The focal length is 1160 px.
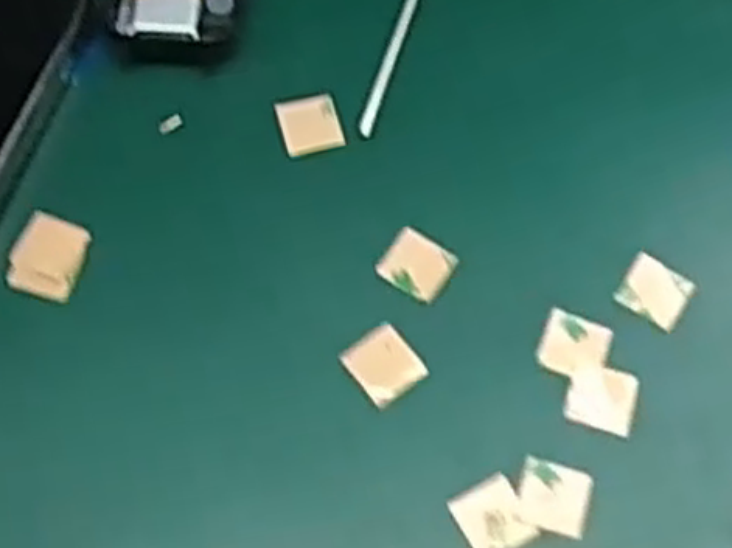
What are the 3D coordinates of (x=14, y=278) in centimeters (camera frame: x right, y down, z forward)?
(-8.8, 0.1, 28.7)

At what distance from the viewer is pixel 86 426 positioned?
0.274 meters

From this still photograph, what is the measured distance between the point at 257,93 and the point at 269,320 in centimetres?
6.5

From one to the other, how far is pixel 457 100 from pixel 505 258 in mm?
46

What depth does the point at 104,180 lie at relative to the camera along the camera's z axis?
0.299m

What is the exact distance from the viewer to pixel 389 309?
0.289 metres

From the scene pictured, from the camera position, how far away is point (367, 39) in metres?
0.318

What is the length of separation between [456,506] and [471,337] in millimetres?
42

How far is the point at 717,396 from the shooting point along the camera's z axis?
285 mm

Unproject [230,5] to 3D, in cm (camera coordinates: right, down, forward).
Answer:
(-3.7, -7.3, 31.4)

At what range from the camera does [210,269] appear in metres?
0.291

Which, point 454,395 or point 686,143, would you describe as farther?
point 686,143

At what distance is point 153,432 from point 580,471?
0.333ft

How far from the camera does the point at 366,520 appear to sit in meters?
0.268

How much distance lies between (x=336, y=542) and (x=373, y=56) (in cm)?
13.1

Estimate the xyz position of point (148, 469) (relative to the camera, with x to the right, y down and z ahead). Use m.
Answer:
(-0.051, 0.046, 0.270)

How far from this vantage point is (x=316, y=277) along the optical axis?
0.292 meters

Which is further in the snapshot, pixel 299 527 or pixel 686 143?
pixel 686 143

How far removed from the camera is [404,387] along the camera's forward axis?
0.281 meters

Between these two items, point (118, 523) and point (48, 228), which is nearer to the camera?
point (118, 523)

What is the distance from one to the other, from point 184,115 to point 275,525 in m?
0.112
